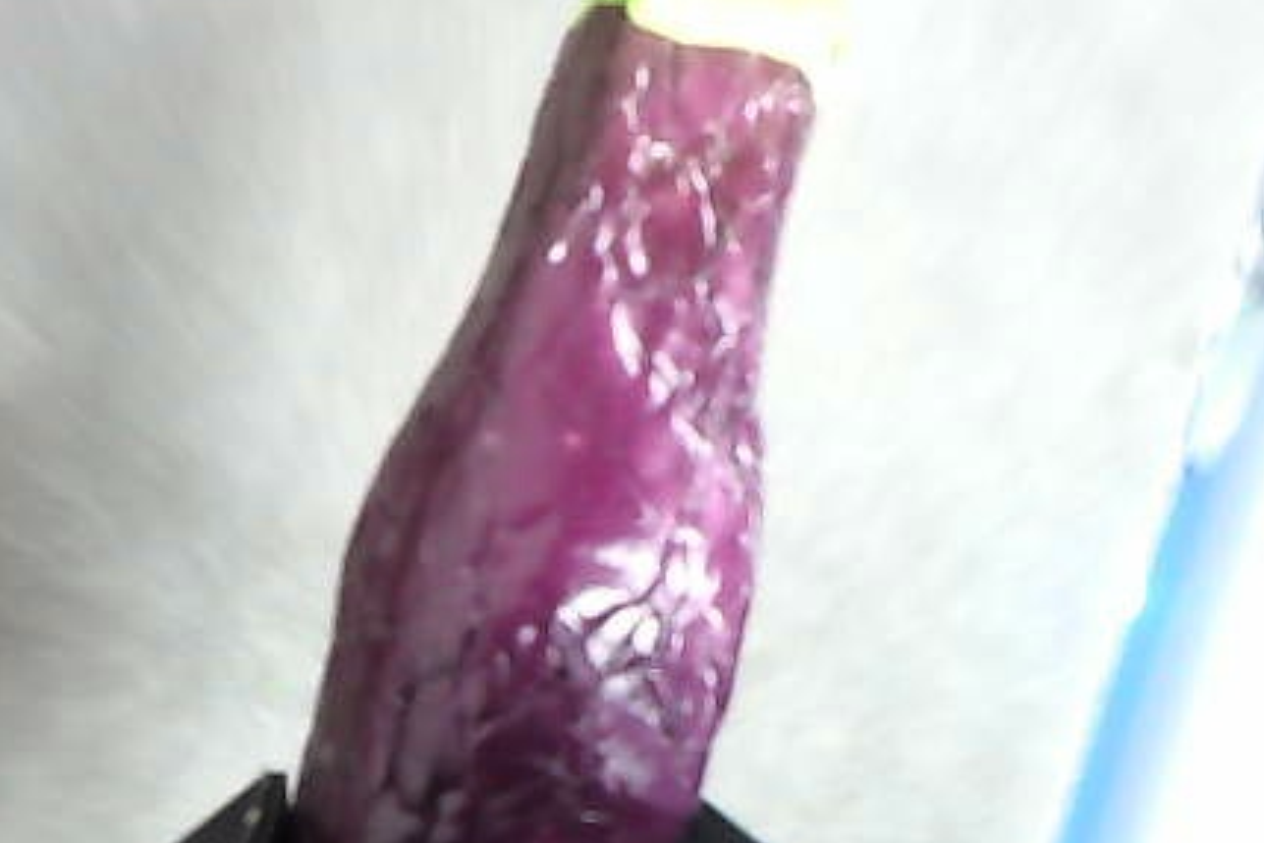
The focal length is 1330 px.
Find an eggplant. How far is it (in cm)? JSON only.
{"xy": [570, 543], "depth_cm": 9.7}
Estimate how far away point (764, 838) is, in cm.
27.3
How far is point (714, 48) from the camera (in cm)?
9.8
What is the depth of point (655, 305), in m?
0.097
